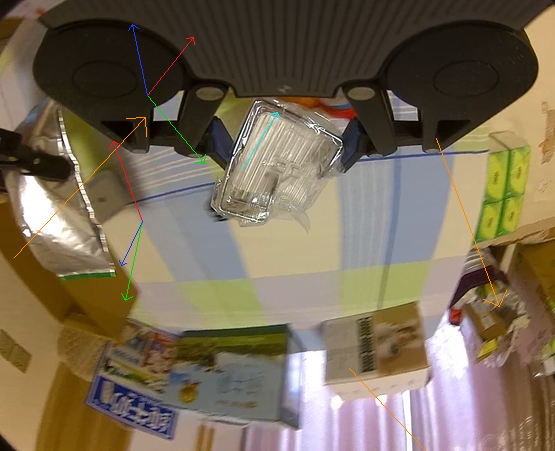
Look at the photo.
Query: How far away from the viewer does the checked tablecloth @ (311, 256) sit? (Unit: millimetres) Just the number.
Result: 366
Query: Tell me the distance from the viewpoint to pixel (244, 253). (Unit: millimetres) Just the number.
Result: 376
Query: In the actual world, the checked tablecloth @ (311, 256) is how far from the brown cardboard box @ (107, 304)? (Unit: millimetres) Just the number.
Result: 372
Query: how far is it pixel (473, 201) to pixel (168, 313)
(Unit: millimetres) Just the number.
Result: 612
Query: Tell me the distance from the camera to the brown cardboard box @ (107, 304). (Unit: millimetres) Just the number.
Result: 372
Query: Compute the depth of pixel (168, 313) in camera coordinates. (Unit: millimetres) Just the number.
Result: 520
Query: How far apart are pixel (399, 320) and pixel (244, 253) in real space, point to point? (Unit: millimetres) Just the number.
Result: 286
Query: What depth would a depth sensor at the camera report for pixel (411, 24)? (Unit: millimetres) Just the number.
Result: 34
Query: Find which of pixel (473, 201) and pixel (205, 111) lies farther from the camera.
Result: pixel (473, 201)
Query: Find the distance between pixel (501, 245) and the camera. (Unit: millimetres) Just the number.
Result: 749
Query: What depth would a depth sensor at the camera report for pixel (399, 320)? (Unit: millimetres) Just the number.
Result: 400
